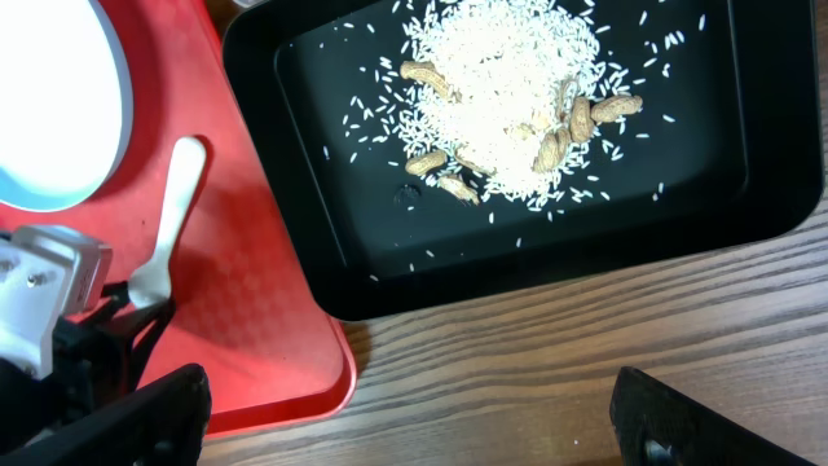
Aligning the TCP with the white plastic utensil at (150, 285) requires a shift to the left.
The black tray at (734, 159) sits twenty-four centimetres from the gripper's fingertips.
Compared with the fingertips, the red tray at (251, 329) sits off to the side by twelve centimetres left.
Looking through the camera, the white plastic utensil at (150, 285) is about thirty-two centimetres away.
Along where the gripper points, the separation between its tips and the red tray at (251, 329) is nineteen centimetres.
